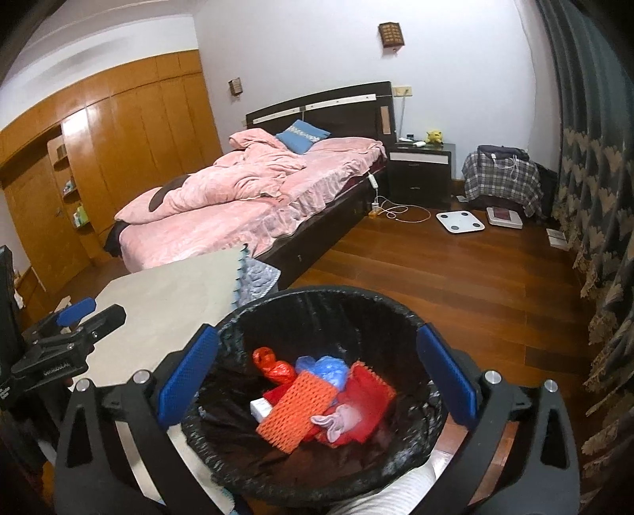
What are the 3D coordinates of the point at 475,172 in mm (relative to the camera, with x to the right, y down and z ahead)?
(1140, -637, 1408)

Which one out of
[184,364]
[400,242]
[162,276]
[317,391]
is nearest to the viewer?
[184,364]

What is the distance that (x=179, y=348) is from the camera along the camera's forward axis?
0.360 metres

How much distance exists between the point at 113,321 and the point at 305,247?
45.31 inches

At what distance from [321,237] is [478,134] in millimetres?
1539

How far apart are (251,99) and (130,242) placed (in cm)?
244.4

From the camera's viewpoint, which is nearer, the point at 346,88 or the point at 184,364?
the point at 184,364

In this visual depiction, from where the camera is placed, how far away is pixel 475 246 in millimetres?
1227

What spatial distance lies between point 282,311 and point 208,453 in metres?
0.264

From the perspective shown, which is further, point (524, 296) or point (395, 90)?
point (395, 90)

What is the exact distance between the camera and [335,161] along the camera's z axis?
1.555m

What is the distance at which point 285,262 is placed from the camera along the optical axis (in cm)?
118.1

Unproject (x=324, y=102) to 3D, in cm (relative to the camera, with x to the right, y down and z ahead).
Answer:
(6.3, -155.1, 203.8)

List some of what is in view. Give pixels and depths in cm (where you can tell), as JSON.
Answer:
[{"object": "blue pillow", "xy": [302, 135], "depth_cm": 212.8}, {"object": "black plastic bag", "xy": [317, 300], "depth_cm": 40.3}, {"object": "small white box", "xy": [261, 407], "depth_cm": 34.0}, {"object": "orange foam net sleeve", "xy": [295, 408]}, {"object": "dark wooden plank floor", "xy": [455, 277], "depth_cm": 106.9}, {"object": "blue bag", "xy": [326, 368], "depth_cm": 36.6}]

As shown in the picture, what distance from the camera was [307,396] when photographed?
318 mm

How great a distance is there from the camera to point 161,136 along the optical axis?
2558 millimetres

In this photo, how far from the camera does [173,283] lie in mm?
547

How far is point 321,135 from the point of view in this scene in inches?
83.83
